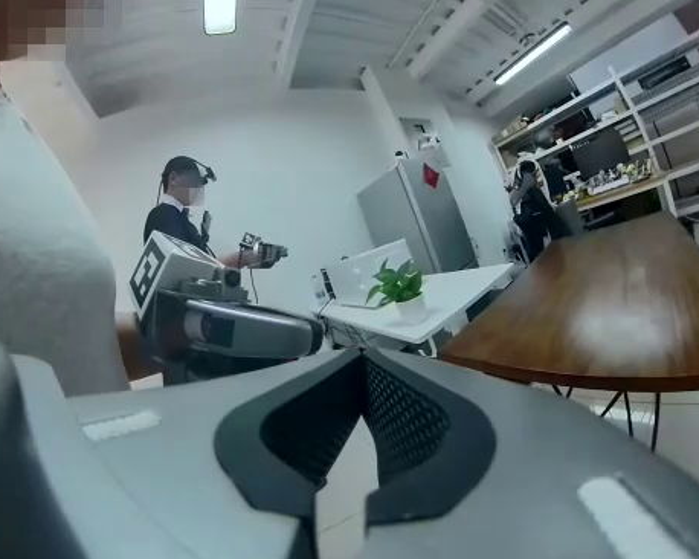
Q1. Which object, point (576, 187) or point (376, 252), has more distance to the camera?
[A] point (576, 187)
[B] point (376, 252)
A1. [A]

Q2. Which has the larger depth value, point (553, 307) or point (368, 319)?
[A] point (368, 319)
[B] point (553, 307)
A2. [A]

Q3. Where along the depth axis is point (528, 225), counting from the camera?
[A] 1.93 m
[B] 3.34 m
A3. [A]

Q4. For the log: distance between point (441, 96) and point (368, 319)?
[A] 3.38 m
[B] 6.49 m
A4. [A]

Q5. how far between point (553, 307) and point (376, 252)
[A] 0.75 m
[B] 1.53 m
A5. [A]

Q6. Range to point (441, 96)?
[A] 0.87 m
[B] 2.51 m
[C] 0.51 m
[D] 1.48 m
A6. [B]

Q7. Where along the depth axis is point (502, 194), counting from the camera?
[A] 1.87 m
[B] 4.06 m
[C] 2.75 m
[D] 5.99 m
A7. [C]

